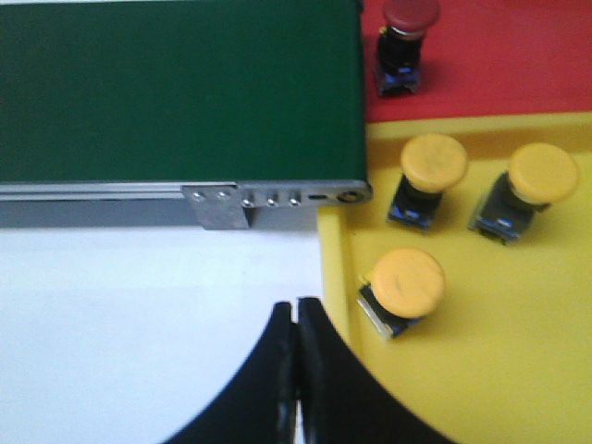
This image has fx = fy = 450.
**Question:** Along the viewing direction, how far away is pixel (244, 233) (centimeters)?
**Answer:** The distance from the camera to pixel (244, 233) is 33.1 centimeters.

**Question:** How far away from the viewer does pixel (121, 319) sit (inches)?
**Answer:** Looking through the camera, pixel (121, 319) is about 12.1 inches away.

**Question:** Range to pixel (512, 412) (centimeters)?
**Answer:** Looking through the camera, pixel (512, 412) is about 27.5 centimeters away.

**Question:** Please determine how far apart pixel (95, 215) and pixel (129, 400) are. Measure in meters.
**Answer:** The distance separating pixel (95, 215) and pixel (129, 400) is roughly 0.134 meters.

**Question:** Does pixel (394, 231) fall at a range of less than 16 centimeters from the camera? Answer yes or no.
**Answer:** No

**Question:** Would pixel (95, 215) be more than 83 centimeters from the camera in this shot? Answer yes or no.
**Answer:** No

